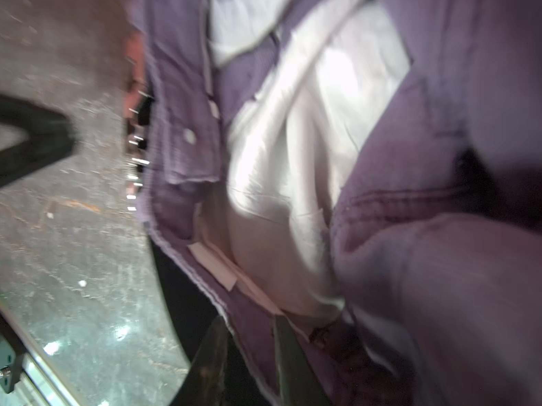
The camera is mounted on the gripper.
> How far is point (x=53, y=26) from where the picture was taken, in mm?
215 millimetres
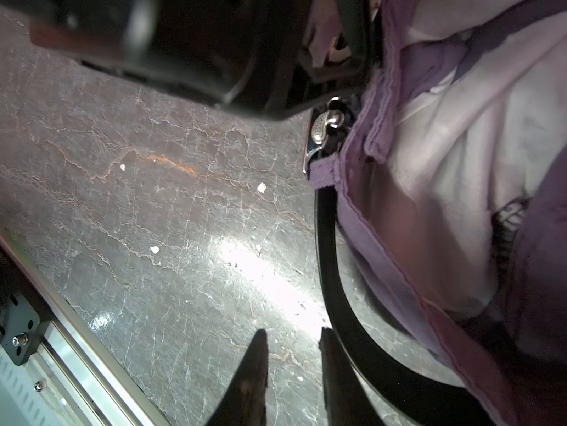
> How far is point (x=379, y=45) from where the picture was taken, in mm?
108 millimetres
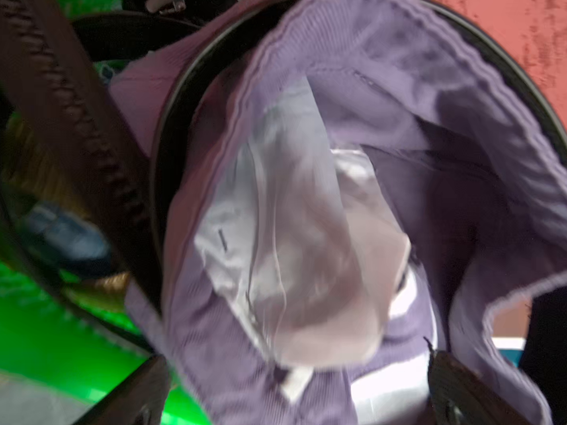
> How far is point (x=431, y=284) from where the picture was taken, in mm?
161 millimetres
